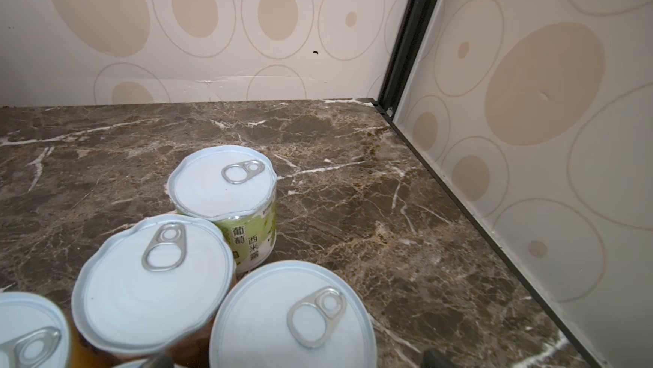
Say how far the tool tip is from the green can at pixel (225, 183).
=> Around 123 millimetres.
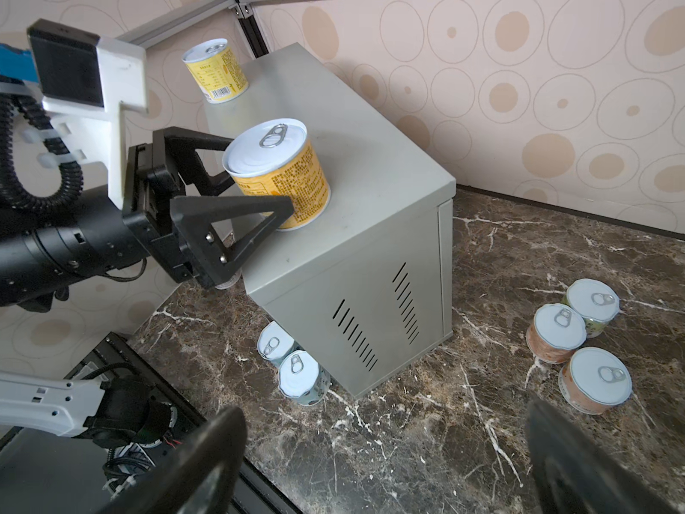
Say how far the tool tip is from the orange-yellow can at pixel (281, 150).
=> Around 208 millimetres.
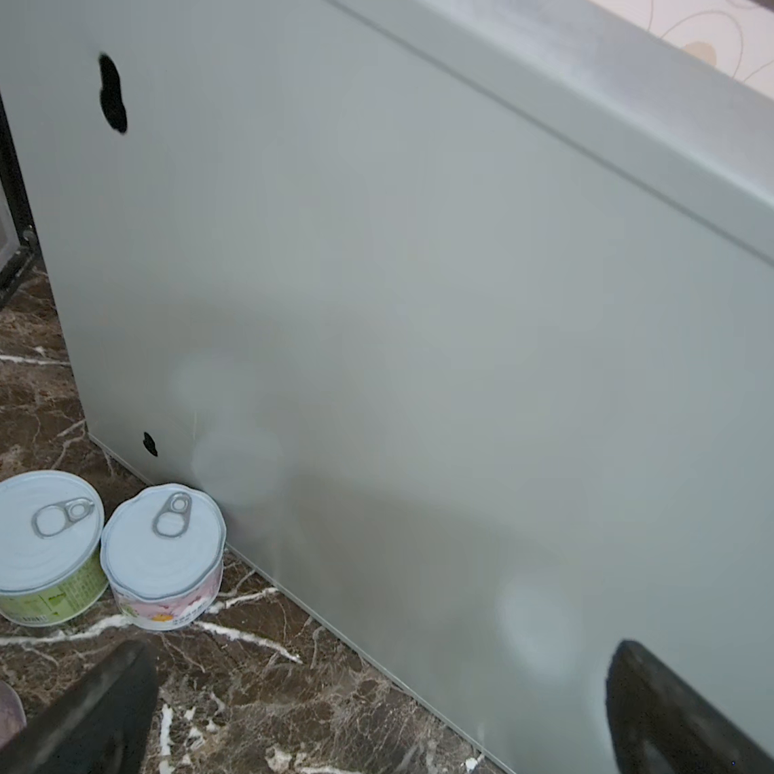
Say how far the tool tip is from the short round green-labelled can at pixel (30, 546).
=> Around 279 millimetres.
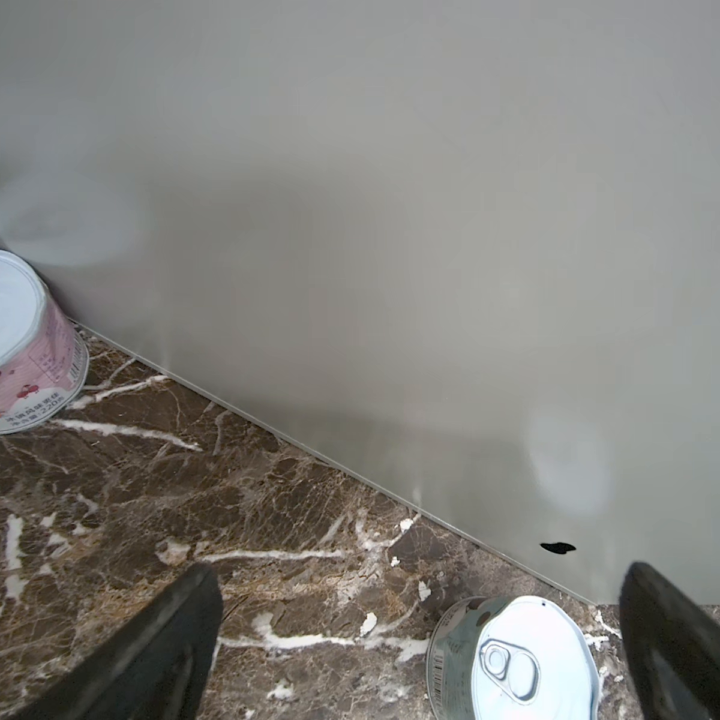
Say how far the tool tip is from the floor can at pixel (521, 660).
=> Around 154 millimetres.
